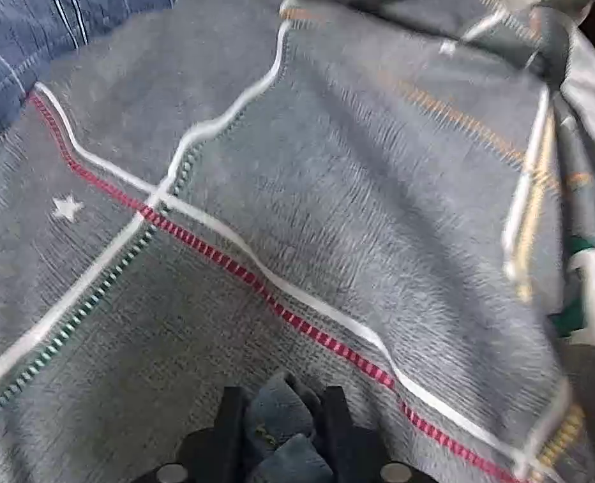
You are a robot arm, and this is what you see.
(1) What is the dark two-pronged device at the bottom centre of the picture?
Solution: Gripper
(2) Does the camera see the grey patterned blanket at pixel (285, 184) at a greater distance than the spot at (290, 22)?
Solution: nope
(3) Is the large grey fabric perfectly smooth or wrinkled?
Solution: Wrinkled
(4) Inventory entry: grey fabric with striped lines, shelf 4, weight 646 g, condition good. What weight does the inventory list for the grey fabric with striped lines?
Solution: 646 g
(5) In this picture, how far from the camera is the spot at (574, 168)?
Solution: roughly 20.9 centimetres
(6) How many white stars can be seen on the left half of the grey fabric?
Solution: There is one white star.
